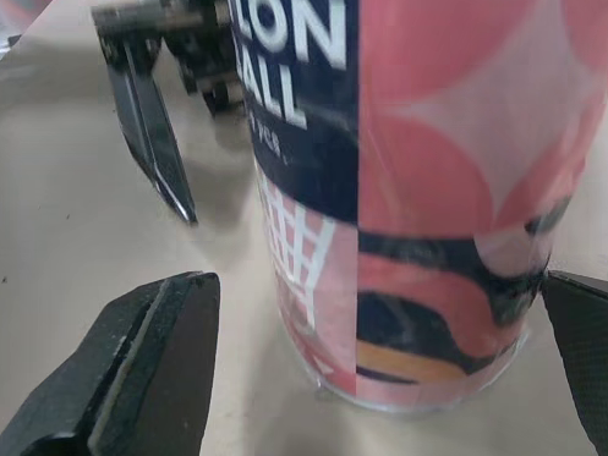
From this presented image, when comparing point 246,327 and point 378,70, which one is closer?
point 378,70

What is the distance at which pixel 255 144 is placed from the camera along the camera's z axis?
85 mm

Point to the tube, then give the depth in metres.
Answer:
[432,169], 0.066 metres

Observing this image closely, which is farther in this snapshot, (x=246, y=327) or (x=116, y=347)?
(x=246, y=327)

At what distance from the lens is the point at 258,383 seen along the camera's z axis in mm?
117

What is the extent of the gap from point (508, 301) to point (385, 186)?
0.121ft

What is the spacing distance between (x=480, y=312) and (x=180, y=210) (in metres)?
0.102

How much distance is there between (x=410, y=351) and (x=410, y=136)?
4.4 cm

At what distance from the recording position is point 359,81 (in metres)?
0.064

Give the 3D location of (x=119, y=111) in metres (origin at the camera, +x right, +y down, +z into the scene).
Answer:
(-0.063, -0.039, 0.167)

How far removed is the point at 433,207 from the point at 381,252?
0.039 feet

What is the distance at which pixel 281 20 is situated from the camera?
0.063 meters

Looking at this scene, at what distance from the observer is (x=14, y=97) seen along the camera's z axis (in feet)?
0.802

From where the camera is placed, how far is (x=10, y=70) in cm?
26.8

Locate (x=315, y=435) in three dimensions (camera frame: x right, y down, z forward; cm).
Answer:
(0.2, 4.7, 10.6)

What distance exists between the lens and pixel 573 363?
0.084 meters

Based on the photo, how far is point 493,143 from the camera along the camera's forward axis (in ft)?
0.208
